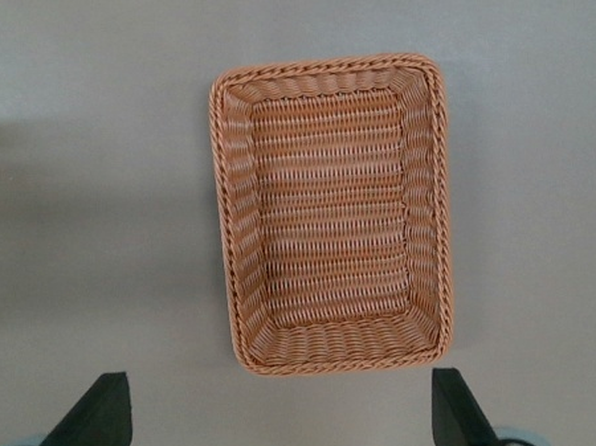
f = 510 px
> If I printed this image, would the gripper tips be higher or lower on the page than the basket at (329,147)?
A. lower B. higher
A. lower
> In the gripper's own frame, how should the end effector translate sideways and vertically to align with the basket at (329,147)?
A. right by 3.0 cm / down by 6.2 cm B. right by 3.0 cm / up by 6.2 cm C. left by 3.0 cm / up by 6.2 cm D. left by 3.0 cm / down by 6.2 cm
B. right by 3.0 cm / up by 6.2 cm
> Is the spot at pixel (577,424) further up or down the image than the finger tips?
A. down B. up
A. down
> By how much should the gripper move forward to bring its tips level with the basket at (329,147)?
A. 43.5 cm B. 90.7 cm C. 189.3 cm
A. 43.5 cm
